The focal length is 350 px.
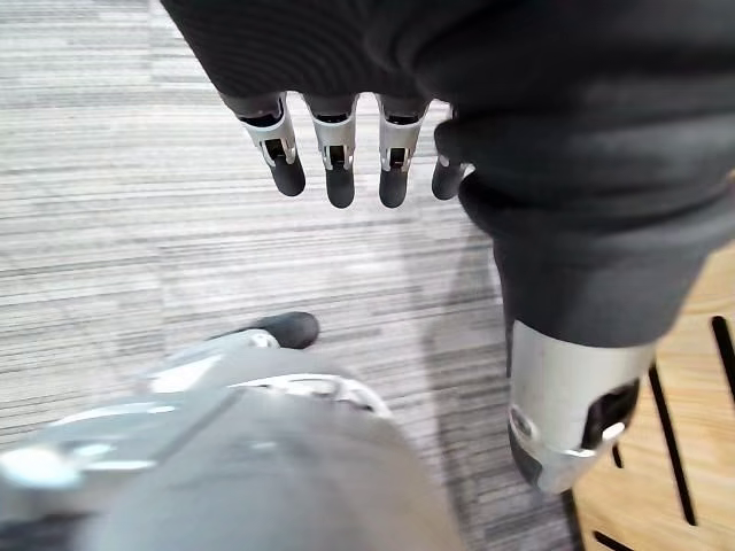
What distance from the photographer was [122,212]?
556mm

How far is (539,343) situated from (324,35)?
7.6cm

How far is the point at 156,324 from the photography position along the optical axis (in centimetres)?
52.4

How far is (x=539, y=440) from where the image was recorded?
0.294 feet

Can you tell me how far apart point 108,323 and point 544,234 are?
62.7 cm

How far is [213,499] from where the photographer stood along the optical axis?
0.127 meters

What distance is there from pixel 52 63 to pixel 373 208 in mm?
614

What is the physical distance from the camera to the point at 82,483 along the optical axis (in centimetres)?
13.3

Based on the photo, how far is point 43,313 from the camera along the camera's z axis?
50.6 centimetres

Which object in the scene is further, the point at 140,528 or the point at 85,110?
the point at 85,110

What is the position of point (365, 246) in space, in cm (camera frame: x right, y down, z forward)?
(-2.0, -7.0, 60.9)

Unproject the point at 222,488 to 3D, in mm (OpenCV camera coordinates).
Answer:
(-58, 76, 131)

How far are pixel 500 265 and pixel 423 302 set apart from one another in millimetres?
530

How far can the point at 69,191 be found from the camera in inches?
21.71

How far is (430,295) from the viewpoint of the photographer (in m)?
0.606

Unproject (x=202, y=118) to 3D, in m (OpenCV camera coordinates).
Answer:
(-0.309, -0.297, 0.617)

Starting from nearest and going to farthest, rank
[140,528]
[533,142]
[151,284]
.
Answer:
[533,142]
[140,528]
[151,284]

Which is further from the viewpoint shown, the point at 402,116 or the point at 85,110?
the point at 85,110

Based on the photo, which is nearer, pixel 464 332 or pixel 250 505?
pixel 250 505

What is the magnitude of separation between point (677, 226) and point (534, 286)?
23 mm

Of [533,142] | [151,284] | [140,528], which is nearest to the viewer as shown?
[533,142]

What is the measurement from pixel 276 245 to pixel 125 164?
0.915 ft

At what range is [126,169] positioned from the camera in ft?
1.880
